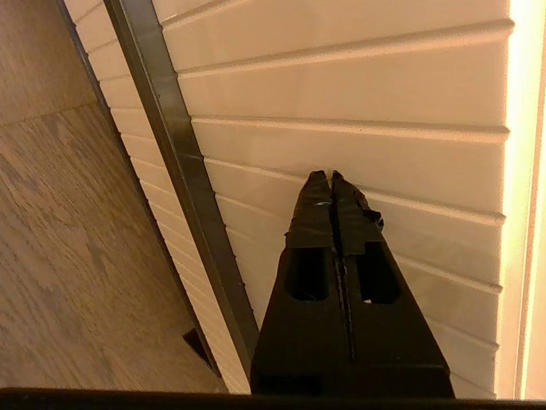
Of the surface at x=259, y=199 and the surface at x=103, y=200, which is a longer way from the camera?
surface at x=103, y=200

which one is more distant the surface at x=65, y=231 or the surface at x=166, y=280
surface at x=166, y=280

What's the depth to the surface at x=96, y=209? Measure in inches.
16.8

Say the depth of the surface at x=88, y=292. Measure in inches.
17.2

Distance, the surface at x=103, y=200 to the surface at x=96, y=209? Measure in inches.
0.5

